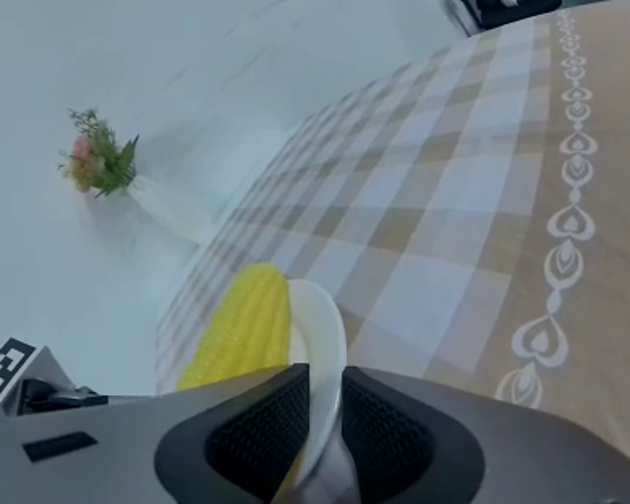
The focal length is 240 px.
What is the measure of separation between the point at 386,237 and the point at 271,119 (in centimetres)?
63.9

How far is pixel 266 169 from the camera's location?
497 mm

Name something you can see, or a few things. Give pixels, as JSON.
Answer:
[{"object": "corn", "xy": [235, 326]}, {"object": "plate", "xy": [316, 331]}]

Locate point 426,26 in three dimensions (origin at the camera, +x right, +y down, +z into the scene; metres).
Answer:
(0.555, -1.153, 0.888)

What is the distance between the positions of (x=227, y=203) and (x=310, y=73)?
0.483 meters

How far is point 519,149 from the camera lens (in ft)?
0.325

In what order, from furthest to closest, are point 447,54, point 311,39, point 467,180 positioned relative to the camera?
point 311,39 → point 447,54 → point 467,180

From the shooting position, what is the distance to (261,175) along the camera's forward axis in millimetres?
498

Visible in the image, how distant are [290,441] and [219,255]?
33.6 cm

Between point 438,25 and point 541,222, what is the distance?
1.609m

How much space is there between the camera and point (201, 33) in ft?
1.595

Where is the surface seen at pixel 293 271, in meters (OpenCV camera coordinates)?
(-0.017, 0.016, 0.194)

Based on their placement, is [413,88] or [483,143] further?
[413,88]

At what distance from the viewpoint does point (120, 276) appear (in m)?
0.538

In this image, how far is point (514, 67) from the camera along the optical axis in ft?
0.427

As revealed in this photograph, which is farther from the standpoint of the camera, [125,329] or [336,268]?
[125,329]

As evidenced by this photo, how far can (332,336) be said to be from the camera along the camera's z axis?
0.409ft

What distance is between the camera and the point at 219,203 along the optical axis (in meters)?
0.611
